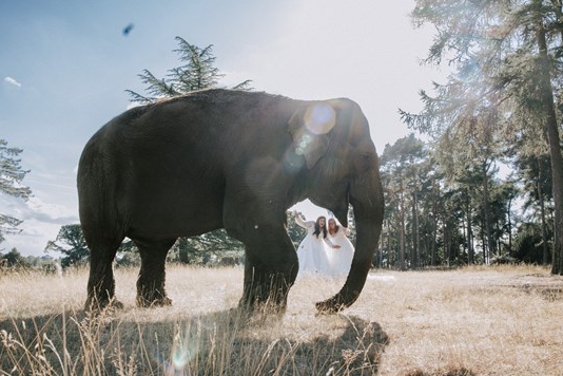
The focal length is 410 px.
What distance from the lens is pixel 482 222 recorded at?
182 ft

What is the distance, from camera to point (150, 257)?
609cm

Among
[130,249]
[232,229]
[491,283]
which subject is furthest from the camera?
[130,249]

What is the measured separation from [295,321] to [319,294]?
284 cm

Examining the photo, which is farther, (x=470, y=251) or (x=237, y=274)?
(x=470, y=251)

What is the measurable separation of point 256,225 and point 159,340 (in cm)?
156

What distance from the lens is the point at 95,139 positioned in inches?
215

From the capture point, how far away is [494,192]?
1818 inches

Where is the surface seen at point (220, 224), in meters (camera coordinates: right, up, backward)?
(-0.80, -0.48, -5.49)

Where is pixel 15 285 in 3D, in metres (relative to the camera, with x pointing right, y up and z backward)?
(-4.72, -1.73, -7.55)

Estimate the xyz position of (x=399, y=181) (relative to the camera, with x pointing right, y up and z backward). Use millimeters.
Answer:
(14058, 816, -48581)

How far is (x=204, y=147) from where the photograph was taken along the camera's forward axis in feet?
16.7

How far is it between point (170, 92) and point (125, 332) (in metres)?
18.6

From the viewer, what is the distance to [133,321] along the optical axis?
4.32 m

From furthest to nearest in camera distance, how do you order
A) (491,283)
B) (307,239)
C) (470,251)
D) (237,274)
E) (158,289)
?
(470,251)
(307,239)
(237,274)
(491,283)
(158,289)

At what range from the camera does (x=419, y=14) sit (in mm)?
15937

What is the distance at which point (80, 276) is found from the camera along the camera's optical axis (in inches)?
395

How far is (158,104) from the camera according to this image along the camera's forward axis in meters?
5.37

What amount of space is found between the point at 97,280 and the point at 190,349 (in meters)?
2.72

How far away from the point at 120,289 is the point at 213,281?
2.28 metres

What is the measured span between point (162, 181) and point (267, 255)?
1.61m

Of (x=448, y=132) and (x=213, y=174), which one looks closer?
(x=213, y=174)

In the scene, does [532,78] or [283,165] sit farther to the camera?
[532,78]
